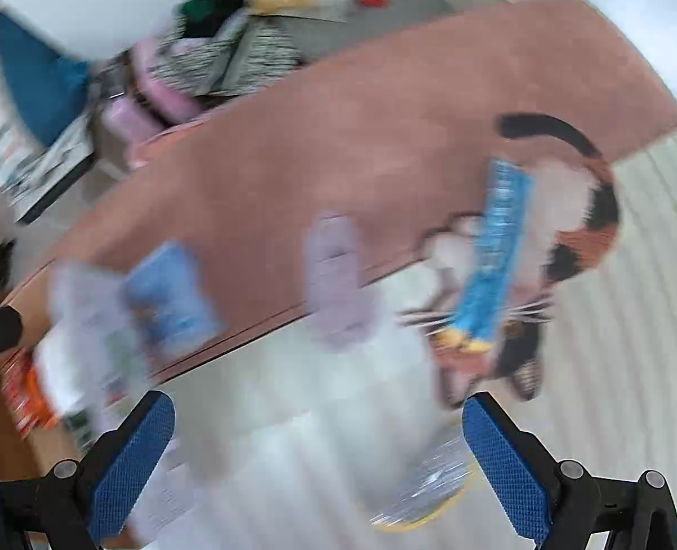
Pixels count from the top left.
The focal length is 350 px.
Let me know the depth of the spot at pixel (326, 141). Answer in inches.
It's 13 inches away.
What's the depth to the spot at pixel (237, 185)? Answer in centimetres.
33 centimetres from the camera.
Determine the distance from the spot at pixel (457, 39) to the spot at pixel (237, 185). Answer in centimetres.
My estimate is 30 centimetres.
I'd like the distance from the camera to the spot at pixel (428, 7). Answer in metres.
Looks like 0.65 metres.
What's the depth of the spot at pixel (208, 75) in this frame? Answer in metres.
The camera is 0.73 metres from the spot at pixel (208, 75).
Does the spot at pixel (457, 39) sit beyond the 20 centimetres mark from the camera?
Yes
